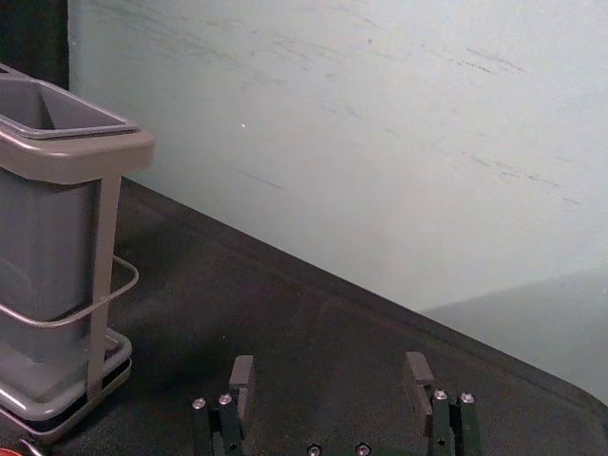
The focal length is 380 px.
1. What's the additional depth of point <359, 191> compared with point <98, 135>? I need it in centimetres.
about 54.8 cm
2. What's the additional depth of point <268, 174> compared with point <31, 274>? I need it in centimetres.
about 58.3 cm
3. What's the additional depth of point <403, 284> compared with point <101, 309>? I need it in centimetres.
about 55.4 cm
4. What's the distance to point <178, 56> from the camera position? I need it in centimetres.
about 71.3 cm
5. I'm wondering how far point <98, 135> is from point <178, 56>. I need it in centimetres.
about 65.4 cm
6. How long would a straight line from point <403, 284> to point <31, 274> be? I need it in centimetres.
about 66.4 cm
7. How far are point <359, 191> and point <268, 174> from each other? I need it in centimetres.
about 18.4 cm
